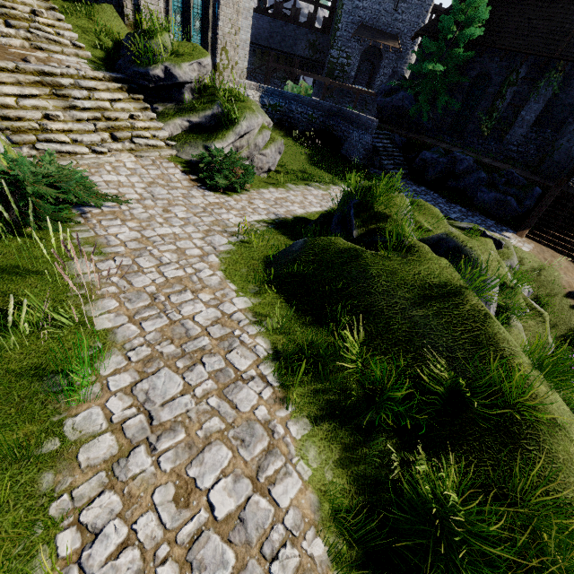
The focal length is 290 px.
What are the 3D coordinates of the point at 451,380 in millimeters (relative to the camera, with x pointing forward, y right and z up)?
(3980, 2283, -1300)

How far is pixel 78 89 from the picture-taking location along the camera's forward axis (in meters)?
8.51

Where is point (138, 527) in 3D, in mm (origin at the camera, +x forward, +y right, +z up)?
(2486, -1286, -2086)

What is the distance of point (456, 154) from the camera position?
17125 millimetres

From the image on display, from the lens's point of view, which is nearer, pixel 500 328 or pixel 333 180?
pixel 500 328

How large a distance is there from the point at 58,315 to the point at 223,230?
408 cm

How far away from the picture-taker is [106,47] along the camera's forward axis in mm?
10602

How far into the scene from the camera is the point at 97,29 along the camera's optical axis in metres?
10.5

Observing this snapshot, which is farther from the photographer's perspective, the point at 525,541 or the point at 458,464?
the point at 458,464

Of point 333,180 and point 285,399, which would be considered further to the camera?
point 333,180

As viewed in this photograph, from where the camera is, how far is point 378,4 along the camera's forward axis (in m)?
31.6

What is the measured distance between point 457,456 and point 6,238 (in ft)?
24.5

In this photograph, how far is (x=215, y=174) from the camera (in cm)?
911

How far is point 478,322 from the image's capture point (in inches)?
171

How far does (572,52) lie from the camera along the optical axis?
679 inches

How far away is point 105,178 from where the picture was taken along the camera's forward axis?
746 centimetres

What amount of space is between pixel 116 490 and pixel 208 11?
18947 millimetres

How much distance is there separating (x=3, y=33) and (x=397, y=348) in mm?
13365

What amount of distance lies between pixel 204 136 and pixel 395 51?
3678 centimetres

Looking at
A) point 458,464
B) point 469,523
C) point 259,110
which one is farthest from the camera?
point 259,110

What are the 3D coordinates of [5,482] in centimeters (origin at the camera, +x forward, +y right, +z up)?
(250, -245, -171)

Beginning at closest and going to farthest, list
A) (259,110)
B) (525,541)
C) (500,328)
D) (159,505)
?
(159,505)
(525,541)
(500,328)
(259,110)

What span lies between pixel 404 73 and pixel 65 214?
42.9m
